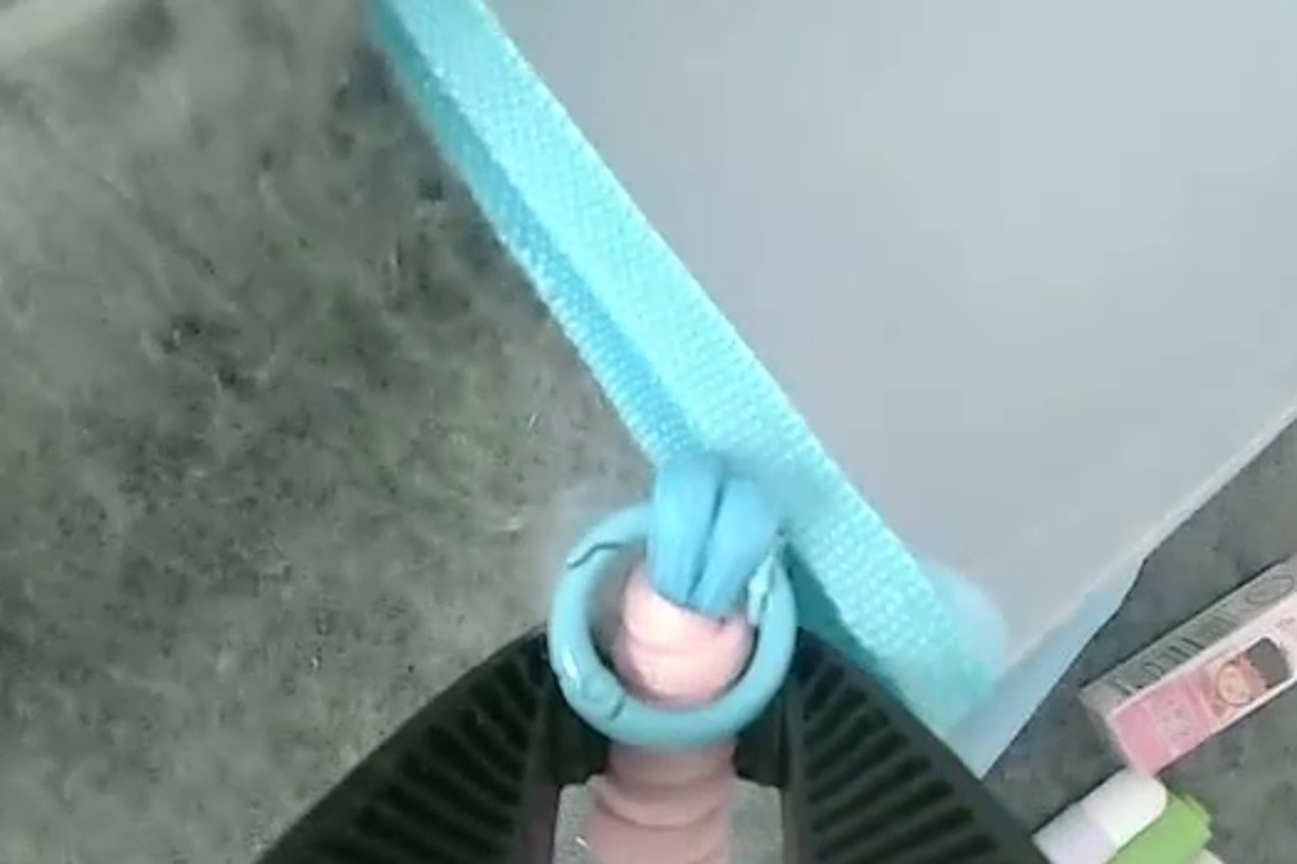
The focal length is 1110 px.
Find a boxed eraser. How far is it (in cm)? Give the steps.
Location: (1211, 672)
Edges: (1208, 611), (1266, 702)
Span in the image = sqrt((1266 - 1208)^2 + (702 - 611)^2) = 108 px
Actual span: about 2.0 cm
Depth = focal length * actual span / span in the image = 1110 * 2.0 / 108 = 20.6 cm
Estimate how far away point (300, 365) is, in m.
0.210
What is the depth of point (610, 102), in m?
0.207
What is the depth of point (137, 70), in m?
0.205
